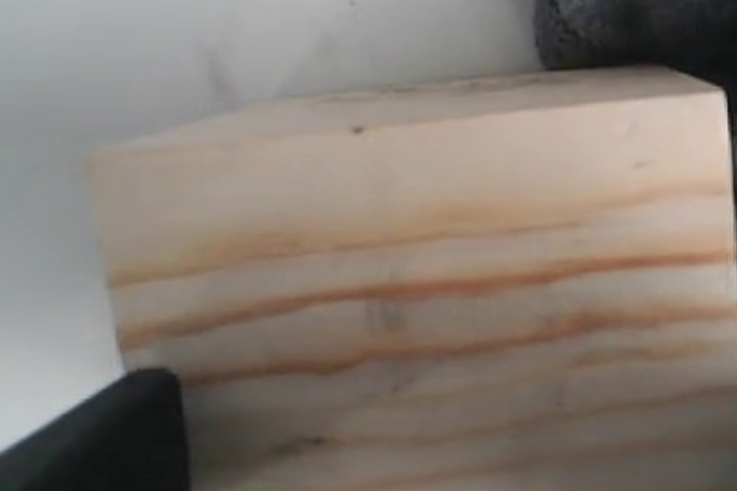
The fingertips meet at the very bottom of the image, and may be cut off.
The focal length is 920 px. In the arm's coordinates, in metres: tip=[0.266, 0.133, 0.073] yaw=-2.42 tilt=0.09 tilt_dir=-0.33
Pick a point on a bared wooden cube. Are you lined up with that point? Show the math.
Bared wooden cube: at (440, 309)
Spot straight below the gripper: (478, 489)
Gap right in the image ≈ -0.005 m
Gap up in the image ≈ 0.026 m
Image right, in the arm's axes = (cos(yaw), sin(yaw)) = (cos(-2.42), sin(-2.42)) = (-0.751, -0.661)
Image up, in the arm's axes = (-sin(yaw), cos(yaw)) = (0.661, -0.751)
Move = gap right × image right + gap up × image up = -0.005 × (-0.751, -0.661) + 0.026 × (0.661, -0.751) = (0.021, -0.016) m
New position = tip + move = (0.266, 0.133) + (0.021, -0.016) = (0.287, 0.117) m
Distance to move = √(0.021² + (-0.016)²) = 0.026 m
Lined up (within 0.02 m)? 0.026 ≥ 0.02, so no
